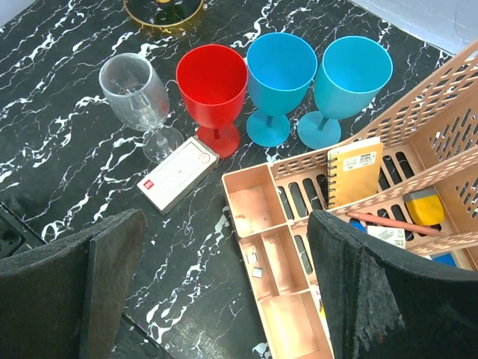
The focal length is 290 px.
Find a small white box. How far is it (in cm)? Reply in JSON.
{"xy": [168, 183], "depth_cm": 42.9}
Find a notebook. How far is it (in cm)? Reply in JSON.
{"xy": [354, 162], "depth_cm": 40.4}
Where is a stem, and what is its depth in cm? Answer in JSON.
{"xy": [321, 123], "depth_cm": 48.0}
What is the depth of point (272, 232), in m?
0.39
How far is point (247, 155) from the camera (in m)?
0.48
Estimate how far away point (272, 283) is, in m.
0.39
